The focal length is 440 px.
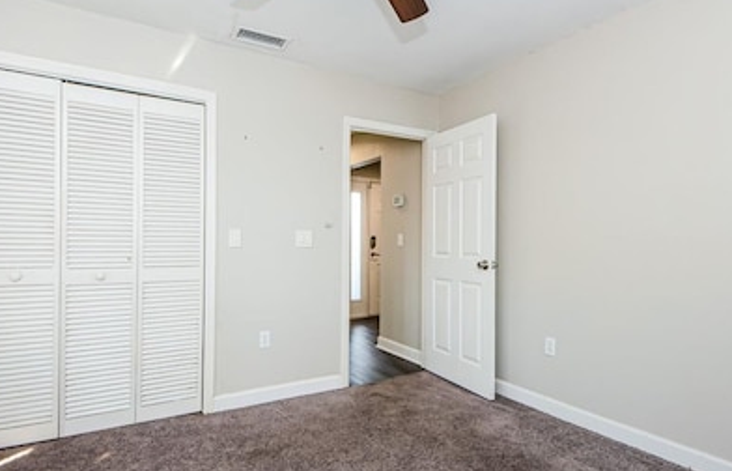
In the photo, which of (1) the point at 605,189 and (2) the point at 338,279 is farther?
(2) the point at 338,279

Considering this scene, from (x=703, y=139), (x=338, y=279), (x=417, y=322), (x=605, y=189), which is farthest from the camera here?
(x=417, y=322)

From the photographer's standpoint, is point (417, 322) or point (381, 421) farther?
point (417, 322)

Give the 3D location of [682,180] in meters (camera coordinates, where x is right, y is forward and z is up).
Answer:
(1.63, 2.27, 0.28)

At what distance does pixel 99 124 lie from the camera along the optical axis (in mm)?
2591

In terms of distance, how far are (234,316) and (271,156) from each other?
1141 millimetres

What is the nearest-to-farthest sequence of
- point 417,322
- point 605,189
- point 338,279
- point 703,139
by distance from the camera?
point 703,139 < point 605,189 < point 338,279 < point 417,322

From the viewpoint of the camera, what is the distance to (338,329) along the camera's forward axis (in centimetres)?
333

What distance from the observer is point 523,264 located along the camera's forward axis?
10.2 feet

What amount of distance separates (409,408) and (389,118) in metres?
2.23

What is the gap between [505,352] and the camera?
3.19 meters

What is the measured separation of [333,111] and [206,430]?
2346mm

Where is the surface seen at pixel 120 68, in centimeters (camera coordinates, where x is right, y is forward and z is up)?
(-146, 263, 99)

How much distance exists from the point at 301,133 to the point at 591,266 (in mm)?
2131

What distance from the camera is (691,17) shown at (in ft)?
7.37

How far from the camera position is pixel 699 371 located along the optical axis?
2.17 metres

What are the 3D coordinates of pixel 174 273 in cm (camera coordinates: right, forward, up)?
(-122, 280, -25)

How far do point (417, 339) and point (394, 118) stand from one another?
6.51 feet

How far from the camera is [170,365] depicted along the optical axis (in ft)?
9.07

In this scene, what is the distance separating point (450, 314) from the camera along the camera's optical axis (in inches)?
137

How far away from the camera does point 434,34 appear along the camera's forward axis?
279 cm

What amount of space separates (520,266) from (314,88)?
198cm

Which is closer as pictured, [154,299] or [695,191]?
[695,191]
